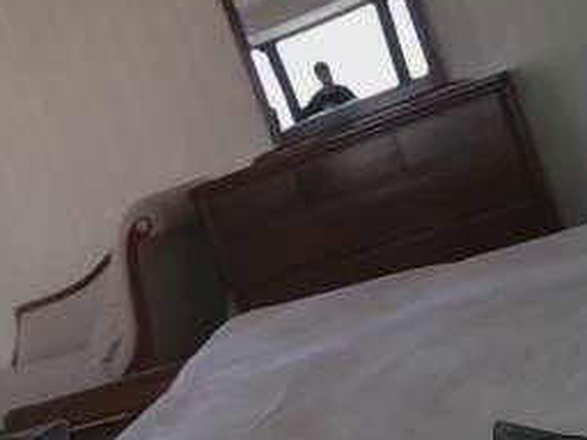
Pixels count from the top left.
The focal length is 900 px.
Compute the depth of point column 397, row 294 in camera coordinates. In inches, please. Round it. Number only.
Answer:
51
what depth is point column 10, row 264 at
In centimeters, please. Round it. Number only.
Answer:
401
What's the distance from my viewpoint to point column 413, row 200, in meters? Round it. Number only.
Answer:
3.02
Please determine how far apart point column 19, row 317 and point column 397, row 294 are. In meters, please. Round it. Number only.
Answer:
2.99
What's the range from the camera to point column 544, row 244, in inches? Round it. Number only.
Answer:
54
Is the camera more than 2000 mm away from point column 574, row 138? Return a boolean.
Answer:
True
